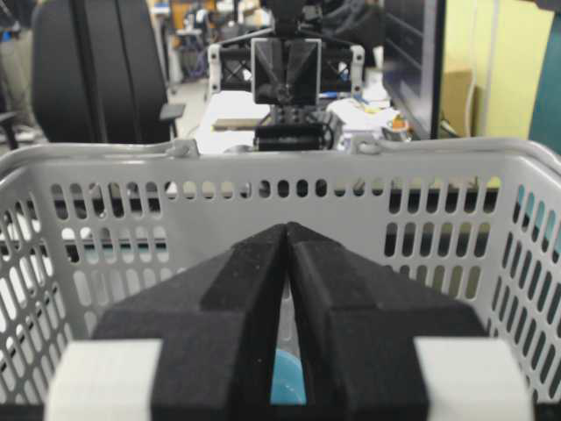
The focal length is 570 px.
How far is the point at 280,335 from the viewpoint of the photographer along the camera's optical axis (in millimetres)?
469

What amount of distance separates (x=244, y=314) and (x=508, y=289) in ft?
1.33

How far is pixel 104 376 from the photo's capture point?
75 mm

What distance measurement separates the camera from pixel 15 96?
3264 millimetres

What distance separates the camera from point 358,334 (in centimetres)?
8.0

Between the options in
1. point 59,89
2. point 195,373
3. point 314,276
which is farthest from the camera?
point 59,89

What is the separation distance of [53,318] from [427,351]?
425mm

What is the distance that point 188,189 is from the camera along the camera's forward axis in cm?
42.5

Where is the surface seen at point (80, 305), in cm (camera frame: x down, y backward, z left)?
(7.0, -46.2, 16.0)

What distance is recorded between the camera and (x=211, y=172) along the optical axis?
41.9 cm

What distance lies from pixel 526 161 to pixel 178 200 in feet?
0.83

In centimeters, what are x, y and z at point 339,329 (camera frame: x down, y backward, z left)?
(1.6, -8.1, -0.9)

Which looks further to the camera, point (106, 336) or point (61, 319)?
point (61, 319)

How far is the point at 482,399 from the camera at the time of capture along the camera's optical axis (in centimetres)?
7.0

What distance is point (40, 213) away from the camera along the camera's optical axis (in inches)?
16.83

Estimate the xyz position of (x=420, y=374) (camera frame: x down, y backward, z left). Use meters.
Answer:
(0.021, -0.077, -0.019)

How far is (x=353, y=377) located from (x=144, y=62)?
5.433ft

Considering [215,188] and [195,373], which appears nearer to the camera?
[195,373]

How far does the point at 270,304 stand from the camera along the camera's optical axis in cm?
12.0

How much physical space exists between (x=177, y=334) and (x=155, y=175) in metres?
0.35

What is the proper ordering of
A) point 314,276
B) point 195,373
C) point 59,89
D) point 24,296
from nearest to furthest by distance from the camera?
point 195,373, point 314,276, point 24,296, point 59,89

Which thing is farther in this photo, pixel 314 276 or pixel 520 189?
pixel 520 189
